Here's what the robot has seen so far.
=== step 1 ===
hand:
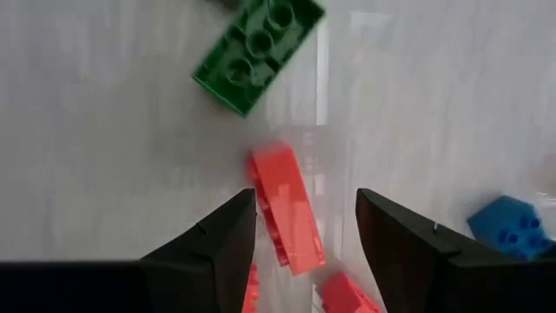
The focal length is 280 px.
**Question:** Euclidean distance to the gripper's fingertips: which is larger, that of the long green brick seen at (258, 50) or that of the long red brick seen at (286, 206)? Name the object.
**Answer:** the long green brick

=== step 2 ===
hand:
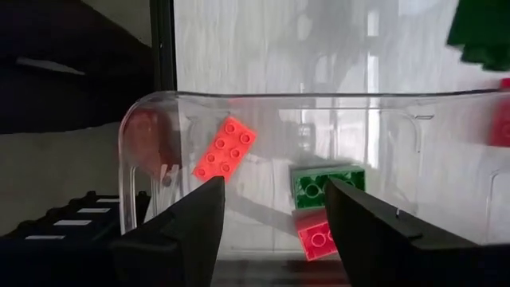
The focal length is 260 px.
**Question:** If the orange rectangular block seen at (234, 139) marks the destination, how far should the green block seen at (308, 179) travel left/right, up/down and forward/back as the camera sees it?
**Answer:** left 6.9 centimeters / up 3.8 centimeters / back 1.2 centimeters

